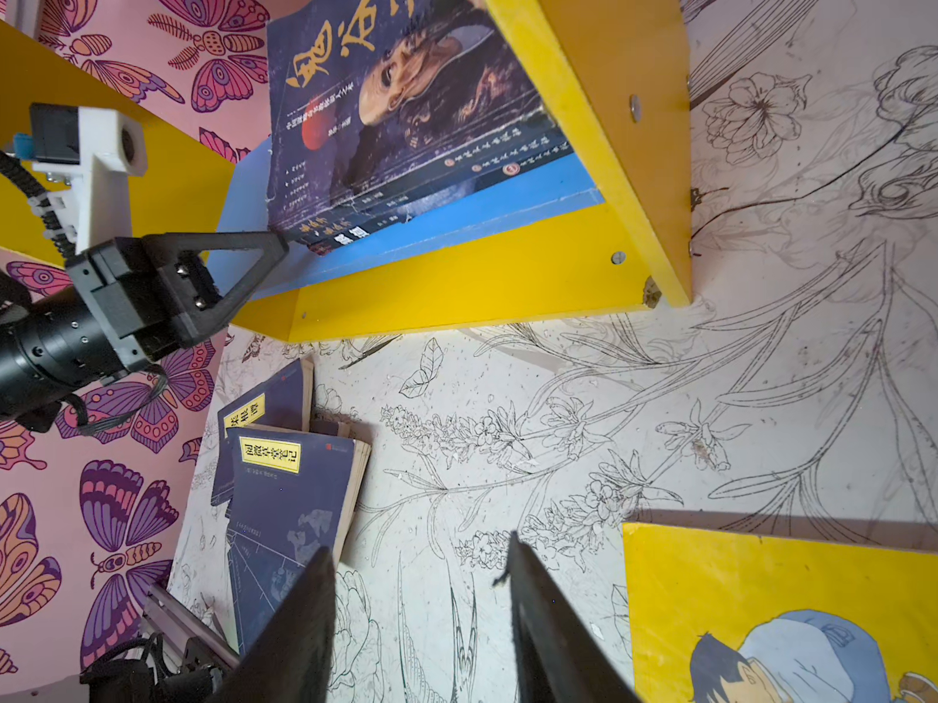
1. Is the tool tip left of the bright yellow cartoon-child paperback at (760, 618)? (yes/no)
yes
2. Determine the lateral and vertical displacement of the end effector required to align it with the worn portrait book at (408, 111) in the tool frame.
left 0.1 inches; up 3.7 inches
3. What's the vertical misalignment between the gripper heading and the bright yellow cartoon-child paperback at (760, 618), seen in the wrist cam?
down 4.4 inches
